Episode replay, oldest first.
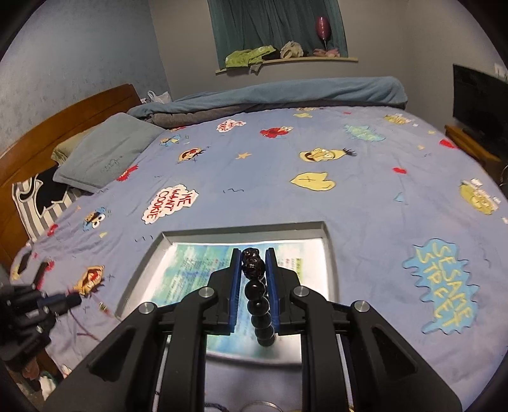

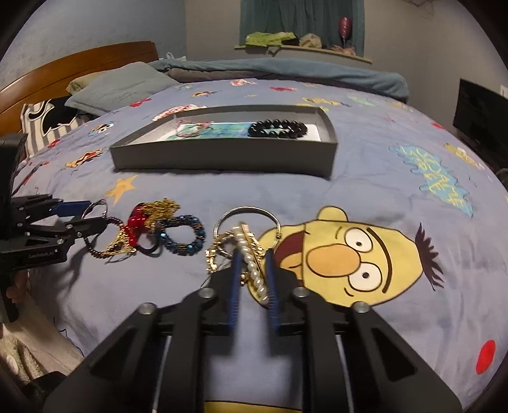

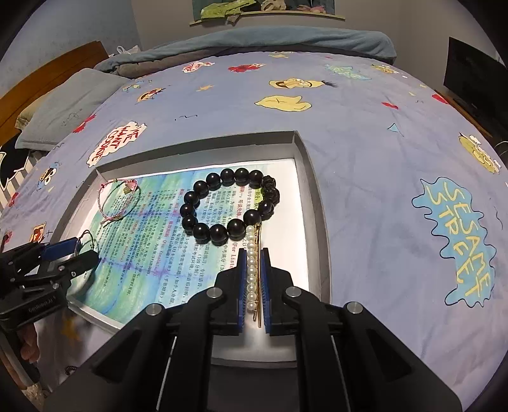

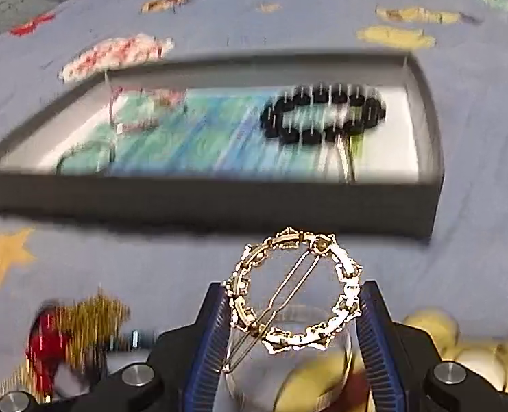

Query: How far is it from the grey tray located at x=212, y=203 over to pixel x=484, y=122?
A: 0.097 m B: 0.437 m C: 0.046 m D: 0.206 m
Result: D
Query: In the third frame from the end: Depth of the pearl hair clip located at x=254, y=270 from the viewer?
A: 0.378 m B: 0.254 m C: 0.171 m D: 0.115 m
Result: D
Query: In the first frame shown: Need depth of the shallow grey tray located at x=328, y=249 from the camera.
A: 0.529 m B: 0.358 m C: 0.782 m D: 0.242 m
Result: D
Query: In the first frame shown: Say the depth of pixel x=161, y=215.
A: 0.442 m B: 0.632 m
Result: A
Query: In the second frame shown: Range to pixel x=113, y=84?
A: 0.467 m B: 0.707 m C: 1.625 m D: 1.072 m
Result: B
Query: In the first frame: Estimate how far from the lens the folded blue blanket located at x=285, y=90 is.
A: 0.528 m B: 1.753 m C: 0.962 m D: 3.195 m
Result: C
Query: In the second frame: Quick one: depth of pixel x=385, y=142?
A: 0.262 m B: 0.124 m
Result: A
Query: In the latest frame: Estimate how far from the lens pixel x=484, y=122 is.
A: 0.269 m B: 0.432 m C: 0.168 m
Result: A
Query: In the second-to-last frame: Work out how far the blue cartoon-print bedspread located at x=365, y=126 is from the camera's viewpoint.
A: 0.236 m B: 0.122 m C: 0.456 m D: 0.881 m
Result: A
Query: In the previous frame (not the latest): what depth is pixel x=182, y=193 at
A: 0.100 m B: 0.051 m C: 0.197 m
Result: C
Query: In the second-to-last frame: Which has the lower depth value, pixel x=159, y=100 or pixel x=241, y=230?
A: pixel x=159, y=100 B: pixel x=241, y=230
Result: B
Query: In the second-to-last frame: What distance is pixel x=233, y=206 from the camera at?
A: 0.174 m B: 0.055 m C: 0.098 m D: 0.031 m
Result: A
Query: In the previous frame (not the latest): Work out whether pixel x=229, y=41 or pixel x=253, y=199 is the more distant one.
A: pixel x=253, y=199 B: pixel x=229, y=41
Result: B
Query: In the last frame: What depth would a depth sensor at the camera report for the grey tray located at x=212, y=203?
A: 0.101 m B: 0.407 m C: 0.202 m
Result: C
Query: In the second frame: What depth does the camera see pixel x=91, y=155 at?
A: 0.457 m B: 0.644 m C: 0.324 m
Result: C
